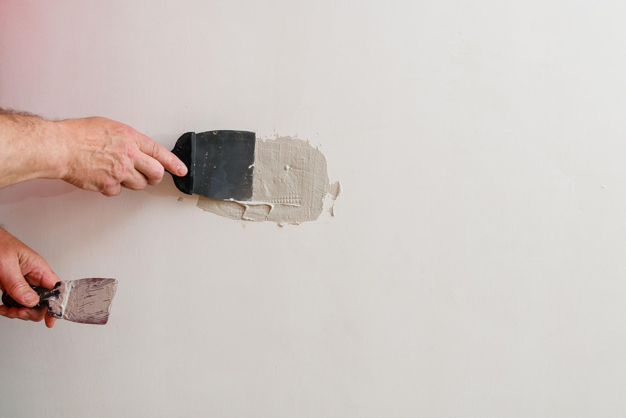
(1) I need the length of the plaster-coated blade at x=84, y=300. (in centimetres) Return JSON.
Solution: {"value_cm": 9.1}
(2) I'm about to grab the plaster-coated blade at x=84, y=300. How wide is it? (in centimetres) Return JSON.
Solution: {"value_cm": 6.0}
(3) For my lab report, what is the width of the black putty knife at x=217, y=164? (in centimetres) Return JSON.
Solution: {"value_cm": 9.9}
